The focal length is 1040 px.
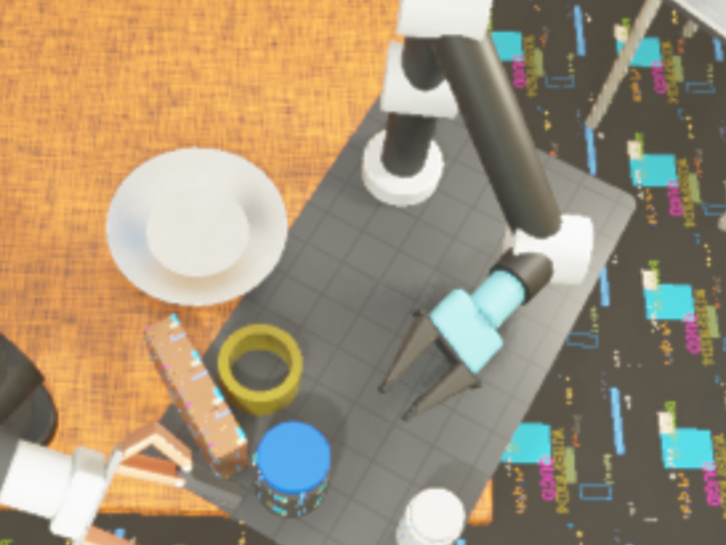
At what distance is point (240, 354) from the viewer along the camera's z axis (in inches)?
50.50

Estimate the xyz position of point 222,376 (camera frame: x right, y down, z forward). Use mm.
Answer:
(-167, 122, 1218)

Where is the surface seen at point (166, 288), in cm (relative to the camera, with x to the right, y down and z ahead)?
(-24.8, 2.0, 130.3)

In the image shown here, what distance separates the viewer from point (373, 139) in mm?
1411

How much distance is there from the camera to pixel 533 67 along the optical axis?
102.25 inches

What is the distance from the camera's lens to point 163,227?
4.446ft

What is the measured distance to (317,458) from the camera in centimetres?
112.1

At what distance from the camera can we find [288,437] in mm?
1129

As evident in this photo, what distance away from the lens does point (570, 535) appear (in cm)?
206.4

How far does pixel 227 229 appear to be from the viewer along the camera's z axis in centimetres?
136.2

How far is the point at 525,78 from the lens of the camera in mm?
2580
